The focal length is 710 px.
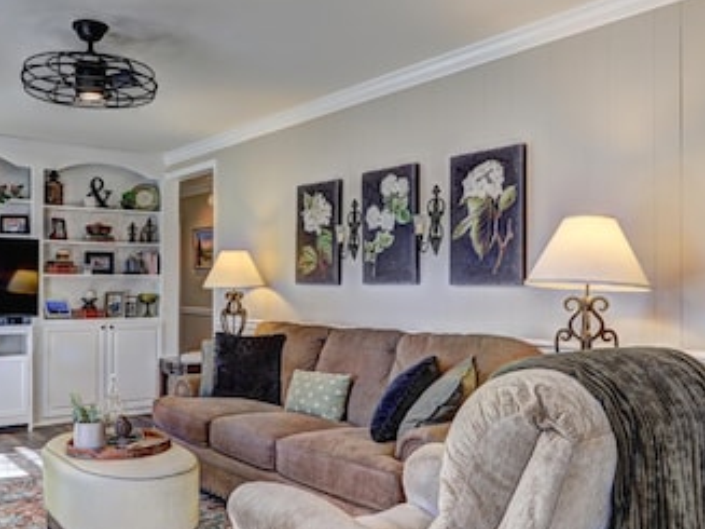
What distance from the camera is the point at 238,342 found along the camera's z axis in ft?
14.6

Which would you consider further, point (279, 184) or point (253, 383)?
point (279, 184)

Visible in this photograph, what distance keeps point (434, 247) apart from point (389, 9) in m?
1.35

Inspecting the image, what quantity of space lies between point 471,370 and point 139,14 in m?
2.20

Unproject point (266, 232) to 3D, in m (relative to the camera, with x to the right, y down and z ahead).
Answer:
(-0.67, -0.25, 5.39)

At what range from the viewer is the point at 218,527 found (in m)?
3.47

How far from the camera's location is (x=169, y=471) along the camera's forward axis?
9.31 ft

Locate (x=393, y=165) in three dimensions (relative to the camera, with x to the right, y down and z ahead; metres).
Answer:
(0.24, -0.59, 4.30)

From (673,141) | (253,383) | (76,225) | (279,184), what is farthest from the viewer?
(76,225)

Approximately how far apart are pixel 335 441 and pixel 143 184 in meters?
4.49

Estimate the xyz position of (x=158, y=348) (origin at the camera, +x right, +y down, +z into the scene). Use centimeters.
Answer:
(-187, 81, 663)

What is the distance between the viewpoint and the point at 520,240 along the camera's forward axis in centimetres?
359

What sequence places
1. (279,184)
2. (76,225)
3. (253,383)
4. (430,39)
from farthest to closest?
(76,225)
(279,184)
(253,383)
(430,39)

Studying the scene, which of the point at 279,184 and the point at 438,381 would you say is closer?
the point at 438,381

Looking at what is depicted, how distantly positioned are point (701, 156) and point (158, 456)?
2.58m

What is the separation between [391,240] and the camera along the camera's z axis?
429 centimetres

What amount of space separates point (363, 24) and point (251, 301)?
263 cm

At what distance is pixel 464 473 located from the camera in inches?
56.3

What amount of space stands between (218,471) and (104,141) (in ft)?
11.5

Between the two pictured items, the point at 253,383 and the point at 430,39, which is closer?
the point at 430,39

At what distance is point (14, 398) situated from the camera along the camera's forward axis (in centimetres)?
561

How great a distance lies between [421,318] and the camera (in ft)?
13.6

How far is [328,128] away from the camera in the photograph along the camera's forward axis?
482cm
